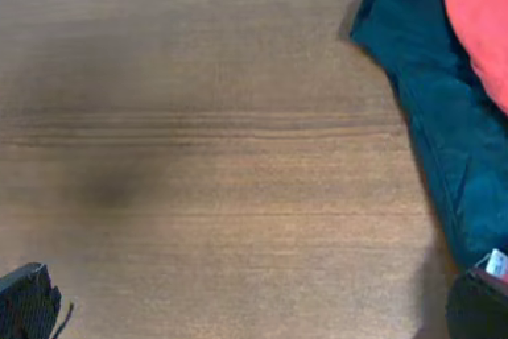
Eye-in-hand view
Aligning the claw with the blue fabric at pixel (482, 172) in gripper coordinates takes 17.8 cm to the right and 9.5 cm down.
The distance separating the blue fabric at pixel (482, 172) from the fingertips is 29.6 cm.
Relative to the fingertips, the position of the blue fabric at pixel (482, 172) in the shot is higher.
